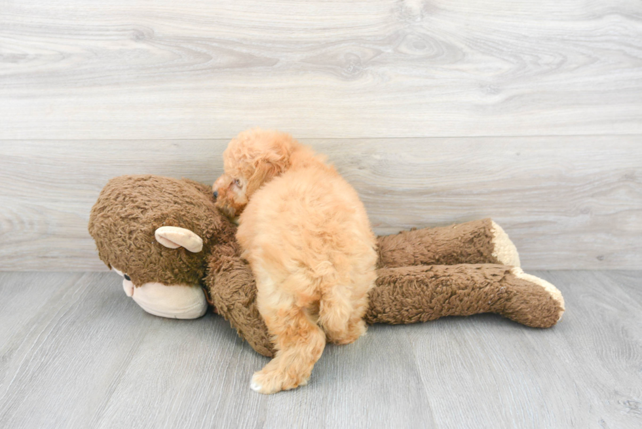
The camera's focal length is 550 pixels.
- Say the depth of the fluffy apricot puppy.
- 59.2 centimetres
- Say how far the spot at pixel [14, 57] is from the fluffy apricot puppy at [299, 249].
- 48.5 centimetres
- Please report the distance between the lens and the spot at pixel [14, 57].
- 74.2 centimetres
